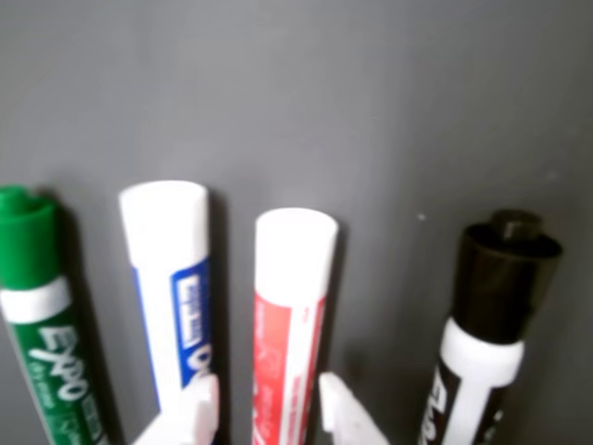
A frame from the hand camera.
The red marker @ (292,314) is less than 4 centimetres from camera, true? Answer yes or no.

no

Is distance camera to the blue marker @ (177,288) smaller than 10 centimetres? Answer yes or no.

yes

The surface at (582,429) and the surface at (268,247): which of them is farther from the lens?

the surface at (582,429)

